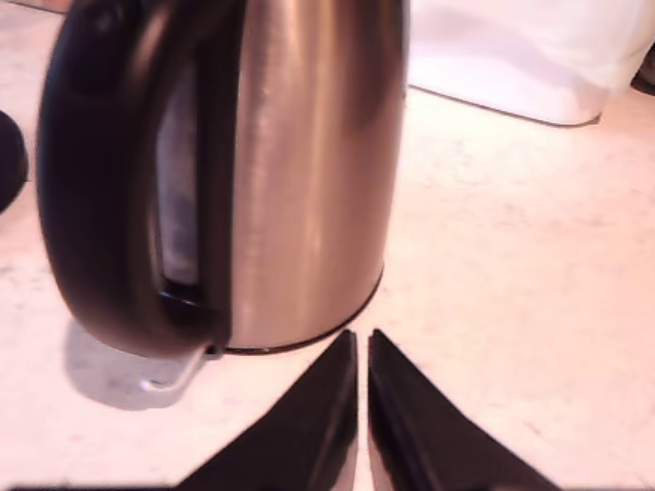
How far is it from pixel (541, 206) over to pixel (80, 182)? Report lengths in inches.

13.4 in

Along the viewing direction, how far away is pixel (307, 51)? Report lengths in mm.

246 mm

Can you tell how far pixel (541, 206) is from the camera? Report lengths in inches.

18.3 in

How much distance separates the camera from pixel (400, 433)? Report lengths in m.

0.092 m

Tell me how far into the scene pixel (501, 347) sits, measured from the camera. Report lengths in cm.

37.7 cm

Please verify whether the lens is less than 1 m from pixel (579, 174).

yes

